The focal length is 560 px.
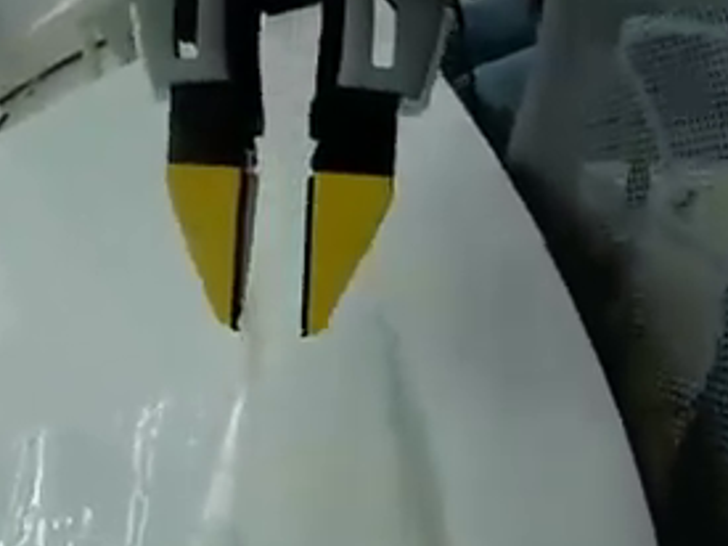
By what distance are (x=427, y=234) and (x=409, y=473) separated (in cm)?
13.6

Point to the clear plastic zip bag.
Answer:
(149,531)

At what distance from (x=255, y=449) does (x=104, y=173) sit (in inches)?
14.41

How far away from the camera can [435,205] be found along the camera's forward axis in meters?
0.318

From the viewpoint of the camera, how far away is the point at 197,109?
0.151 m

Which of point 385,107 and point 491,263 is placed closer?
point 385,107

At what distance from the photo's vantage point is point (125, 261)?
0.366 m

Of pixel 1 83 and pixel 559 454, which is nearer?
pixel 559 454

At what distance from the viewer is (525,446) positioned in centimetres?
20.6

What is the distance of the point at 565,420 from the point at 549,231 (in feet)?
0.390

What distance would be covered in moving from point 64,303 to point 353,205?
0.286 metres

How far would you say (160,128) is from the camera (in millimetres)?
518

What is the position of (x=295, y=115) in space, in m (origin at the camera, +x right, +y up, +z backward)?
(-0.051, 0.129, -0.445)

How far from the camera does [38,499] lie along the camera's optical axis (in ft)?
0.778

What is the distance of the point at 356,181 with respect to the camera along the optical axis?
0.512 feet

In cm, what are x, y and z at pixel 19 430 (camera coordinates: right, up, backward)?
(-20.2, -9.0, -27.6)

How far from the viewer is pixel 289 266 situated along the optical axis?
0.313m

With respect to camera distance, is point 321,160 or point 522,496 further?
point 522,496
